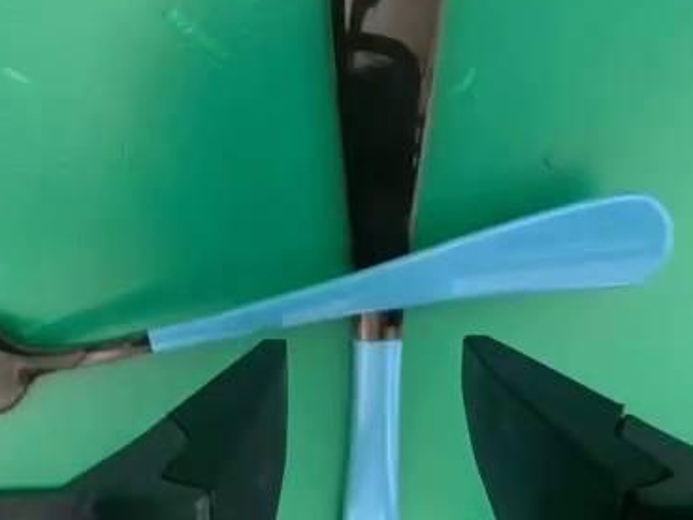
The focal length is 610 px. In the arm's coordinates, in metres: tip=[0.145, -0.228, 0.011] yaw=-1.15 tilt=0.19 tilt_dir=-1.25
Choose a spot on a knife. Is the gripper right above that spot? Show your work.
Knife: at (373, 125)
Spot straight below the gripper: (355, 334)
Error right in the picture ≈ 0.003 m
Error up in the picture ≈ 0.041 m
Picture right, in the arm's axes = (cos(yaw), sin(yaw)) = (cos(-1.15), sin(-1.15)) = (0.408, -0.913)
Picture up, in the arm's axes = (-sin(yaw), cos(yaw)) = (0.913, 0.408)
Move = error right * picture right + error up * picture up = 0.003 * (0.408, -0.913) + 0.041 * (0.913, 0.408) = (0.039, 0.014) m
Goal = tip + move = (0.145, -0.228) + (0.039, 0.014) = (0.184, -0.214) m
Length of the move = sqrt(0.039^2 + 0.014^2) = 0.041 m
Lined up (within 0.02 m)? 0.041 >= 0.02, so no
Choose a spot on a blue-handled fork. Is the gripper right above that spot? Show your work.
Blue-handled fork: at (273, 302)
Spot straight below the gripper: (355, 334)
Error right in the picture ≈ -0.016 m
Error up in the picture ≈ 0.008 m
Picture right, in the arm's axes = (cos(yaw), sin(yaw)) = (cos(-1.15), sin(-1.15)) = (0.408, -0.913)
Picture up, in the arm's axes = (-sin(yaw), cos(yaw)) = (0.913, 0.408)
Move = error right * picture right + error up * picture up = -0.016 * (0.408, -0.913) + 0.008 * (0.913, 0.408) = (0.001, 0.018) m
Goal = tip + move = (0.145, -0.228) + (0.001, 0.018) = (0.146, -0.210) m
Length of the move = sqrt(0.001^2 + 0.018^2) = 0.018 m
Lined up (within 0.02 m)? 0.018 < 0.02, so yes
